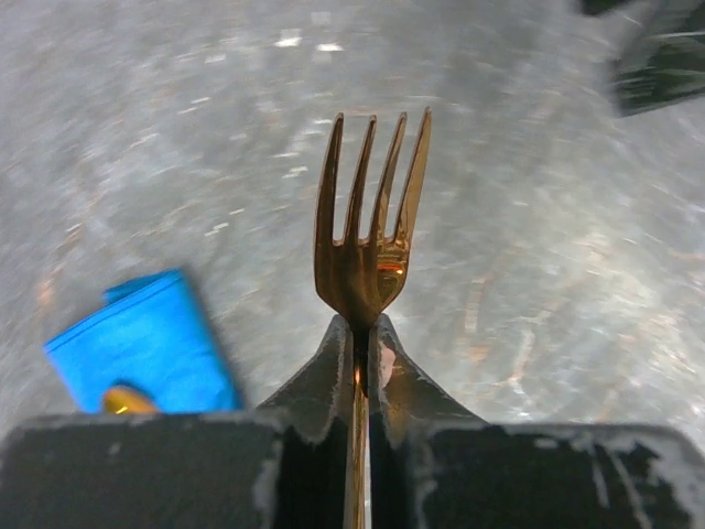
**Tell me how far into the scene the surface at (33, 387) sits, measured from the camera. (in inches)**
It's 13.1 in away.

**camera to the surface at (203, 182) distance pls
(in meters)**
Depth: 0.298 m.

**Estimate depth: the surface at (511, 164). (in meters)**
Somewhere near 0.267 m.

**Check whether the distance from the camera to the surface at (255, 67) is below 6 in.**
Nope

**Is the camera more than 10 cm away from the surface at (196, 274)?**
Yep

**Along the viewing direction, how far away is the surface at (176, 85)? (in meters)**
Close to 0.295 m.

